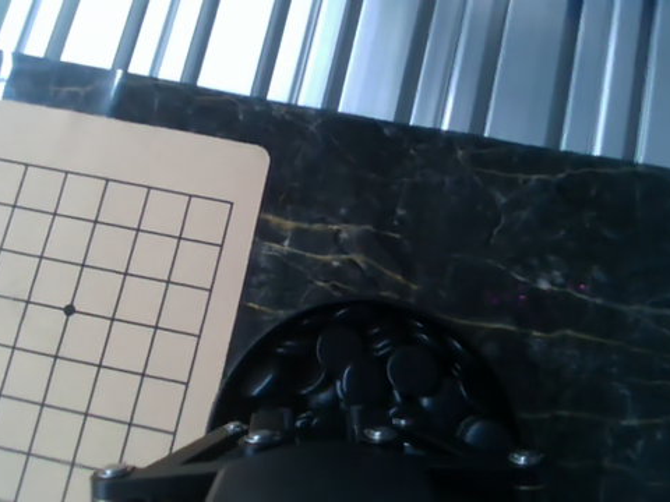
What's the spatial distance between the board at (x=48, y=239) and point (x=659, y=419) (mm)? about 319 mm
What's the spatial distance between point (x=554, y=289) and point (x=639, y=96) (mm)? about 116 mm
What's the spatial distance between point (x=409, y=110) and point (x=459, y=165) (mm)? about 41 mm
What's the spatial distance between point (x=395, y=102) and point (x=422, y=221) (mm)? about 68 mm
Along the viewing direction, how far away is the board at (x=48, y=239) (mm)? about 332 mm
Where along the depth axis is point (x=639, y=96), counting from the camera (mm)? about 339 mm
